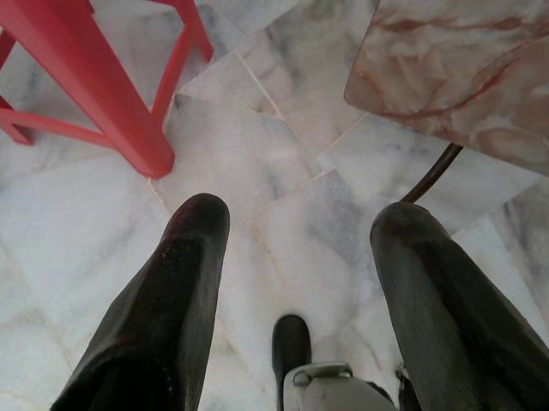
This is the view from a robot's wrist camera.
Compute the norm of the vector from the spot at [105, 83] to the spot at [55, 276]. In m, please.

approx. 0.406 metres

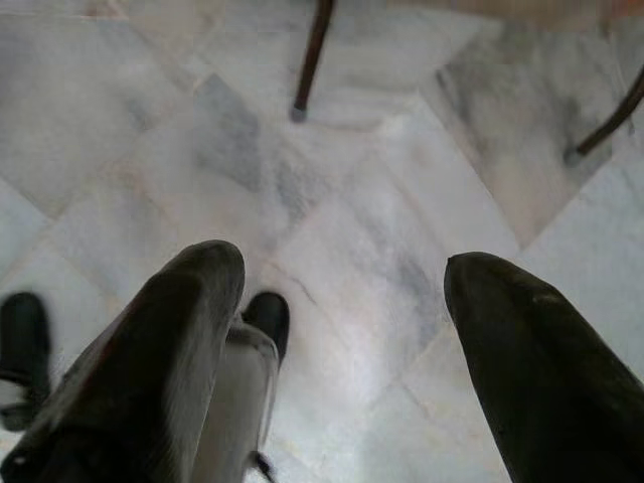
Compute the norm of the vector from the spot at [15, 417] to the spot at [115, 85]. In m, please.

approx. 0.504 metres

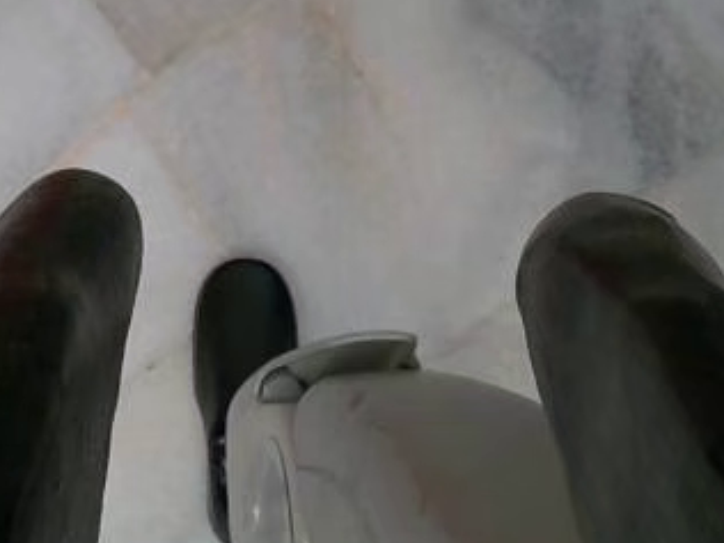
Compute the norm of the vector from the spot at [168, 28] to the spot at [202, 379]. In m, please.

approx. 0.241 metres

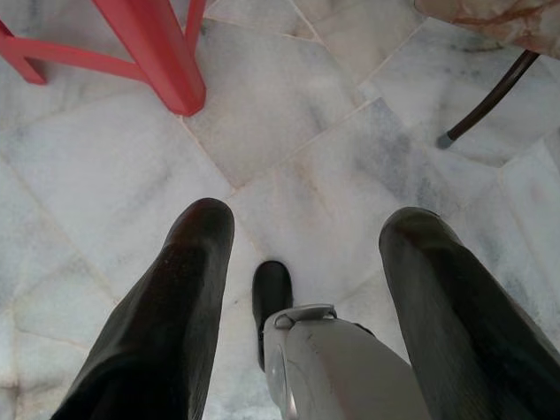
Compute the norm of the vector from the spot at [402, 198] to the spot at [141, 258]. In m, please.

approx. 0.490 metres

